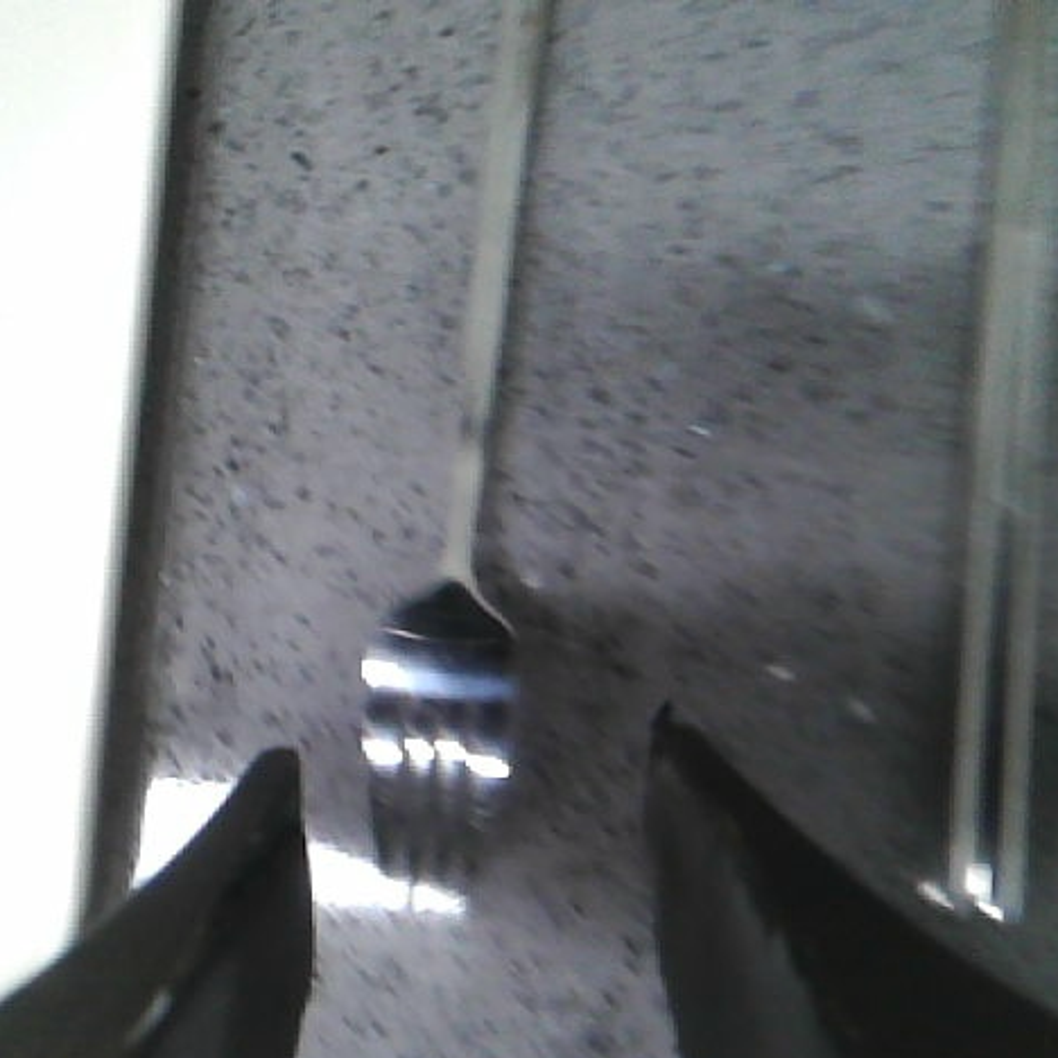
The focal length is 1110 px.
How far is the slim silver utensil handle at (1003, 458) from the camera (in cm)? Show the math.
Actual span ≈ 1.1 cm
Opposite edges: (975, 457), (1040, 461)
Span in the image = √((1040 − 975)² + (461 − 457)²) = 65 px
Depth = focal length × actual span ÷ span in the image = 1110 × 1.1 ÷ 65 = 18.8 cm
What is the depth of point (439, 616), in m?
0.183
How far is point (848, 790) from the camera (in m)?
0.189
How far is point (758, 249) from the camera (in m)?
0.200
